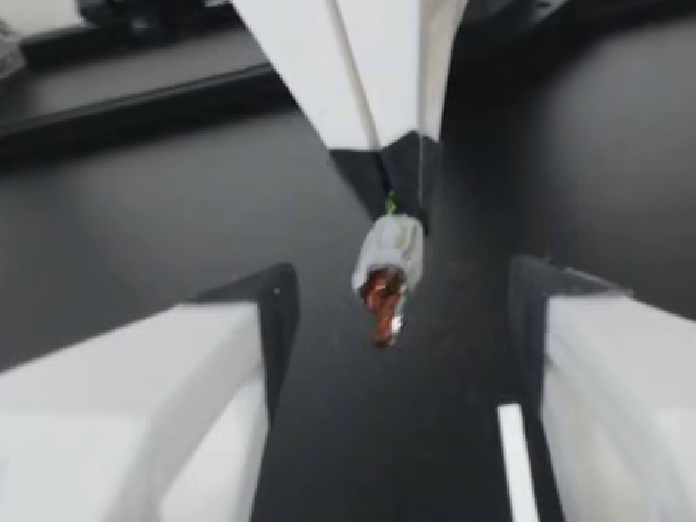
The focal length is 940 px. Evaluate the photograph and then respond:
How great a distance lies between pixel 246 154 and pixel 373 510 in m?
0.308

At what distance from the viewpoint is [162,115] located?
0.693 m

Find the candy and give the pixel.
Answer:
(390, 261)

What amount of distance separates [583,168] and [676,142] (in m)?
0.052

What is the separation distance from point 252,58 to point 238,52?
0.022 m

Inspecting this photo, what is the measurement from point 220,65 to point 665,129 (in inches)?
14.51

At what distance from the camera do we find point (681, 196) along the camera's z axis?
0.462 meters

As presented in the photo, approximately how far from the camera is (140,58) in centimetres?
79.7

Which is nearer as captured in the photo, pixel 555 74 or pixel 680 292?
pixel 680 292

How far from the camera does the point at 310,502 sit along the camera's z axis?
15.28 inches

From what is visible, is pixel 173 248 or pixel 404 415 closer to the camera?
pixel 404 415

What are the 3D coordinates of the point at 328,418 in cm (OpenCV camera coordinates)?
(-0.9, 7.0, 42.1)

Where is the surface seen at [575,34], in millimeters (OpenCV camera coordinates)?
(152, -152, 618)

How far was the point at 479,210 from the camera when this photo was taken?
503mm

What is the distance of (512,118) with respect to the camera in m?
0.563

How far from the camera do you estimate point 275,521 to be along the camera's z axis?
1.270 feet

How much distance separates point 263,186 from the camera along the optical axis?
585 millimetres

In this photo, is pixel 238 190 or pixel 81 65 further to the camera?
pixel 81 65
